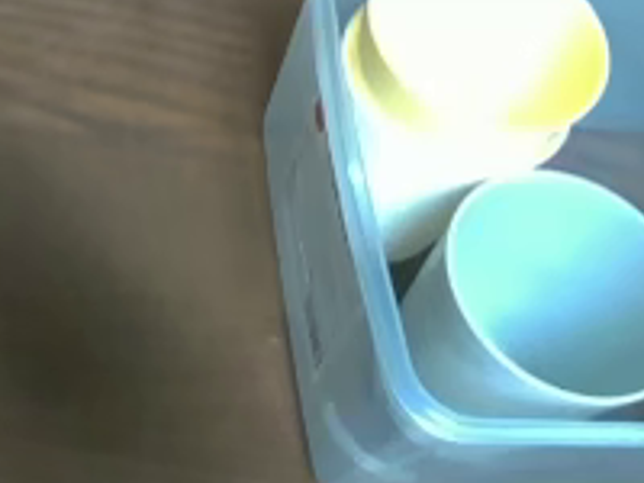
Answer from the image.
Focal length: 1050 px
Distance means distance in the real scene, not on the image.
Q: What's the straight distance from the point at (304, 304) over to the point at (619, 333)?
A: Estimated: 9.7 cm.
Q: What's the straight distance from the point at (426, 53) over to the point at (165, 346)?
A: Estimated: 13.4 cm.
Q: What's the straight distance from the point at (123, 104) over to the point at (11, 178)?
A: Estimated: 6.0 cm.
